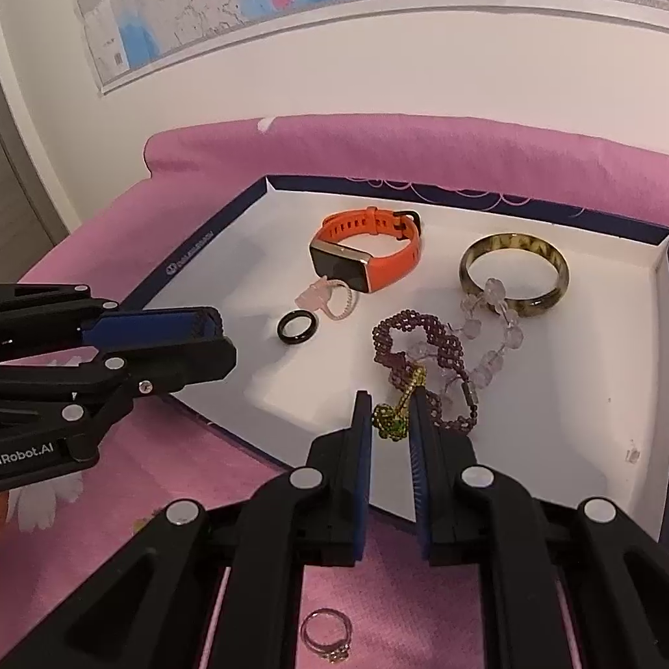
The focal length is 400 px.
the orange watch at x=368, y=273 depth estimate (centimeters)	21.4
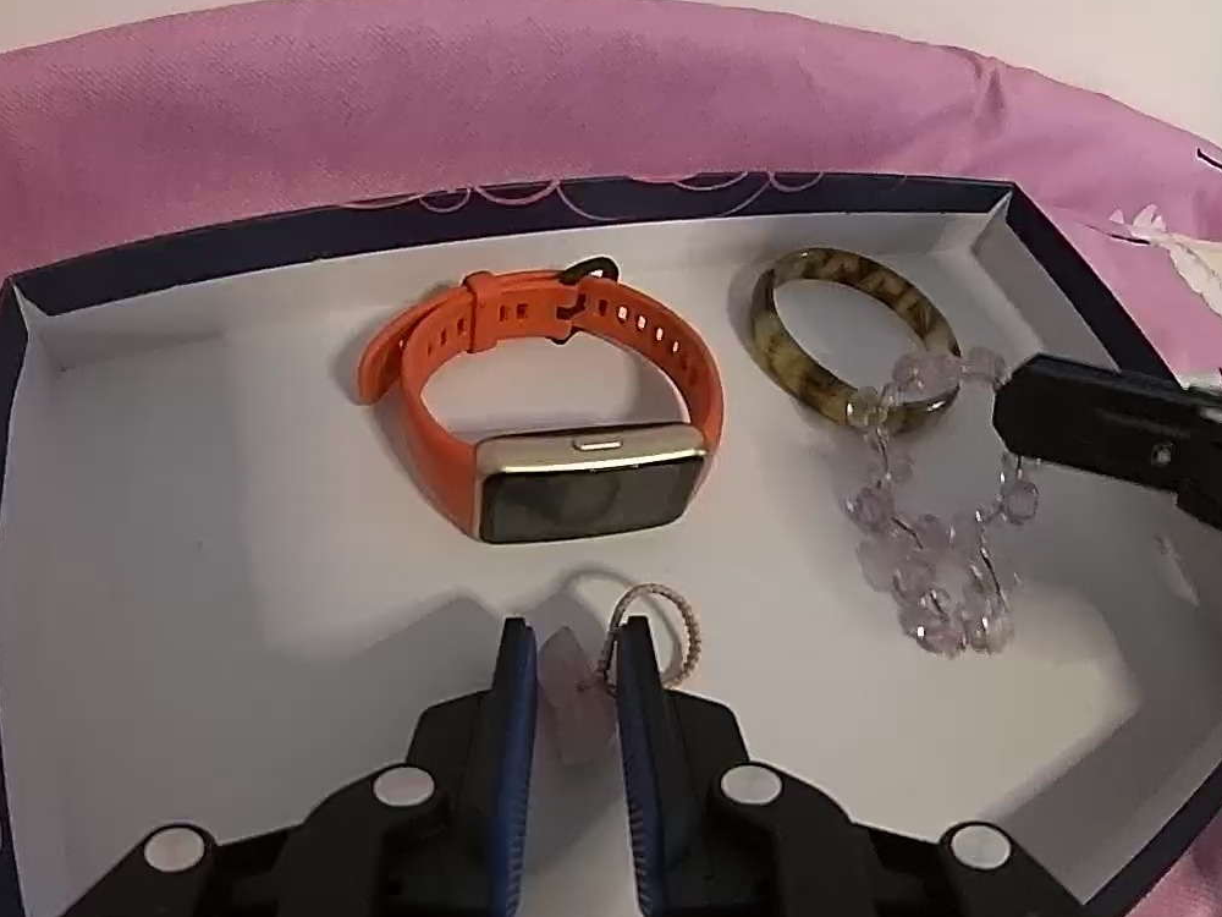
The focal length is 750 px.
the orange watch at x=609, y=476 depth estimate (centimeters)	13.1
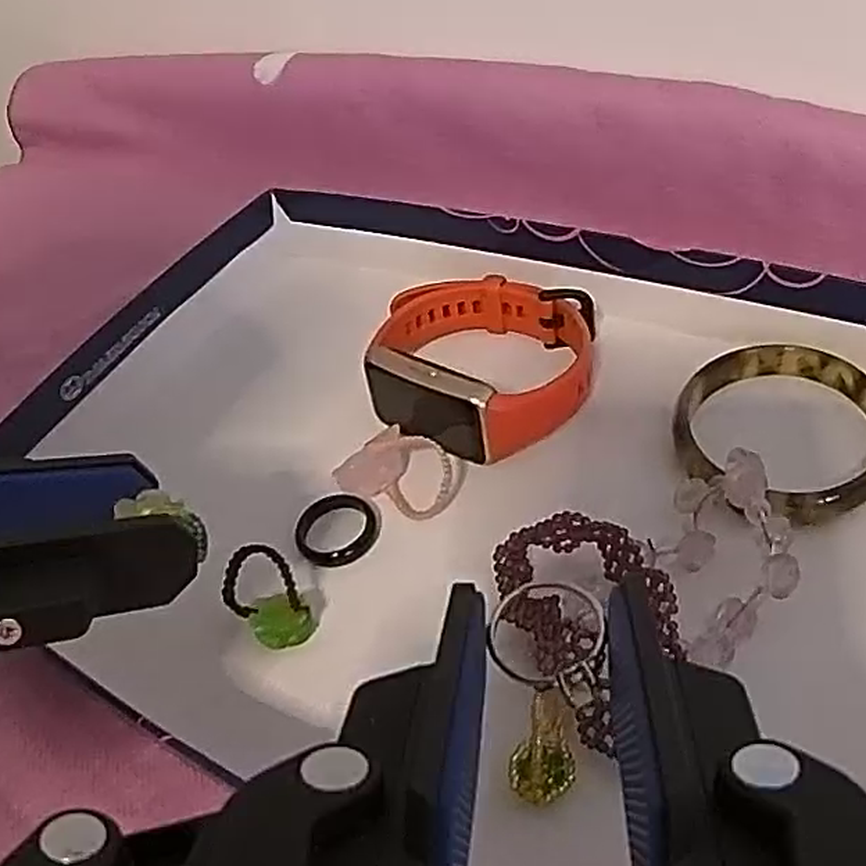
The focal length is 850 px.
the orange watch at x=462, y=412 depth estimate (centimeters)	22.3
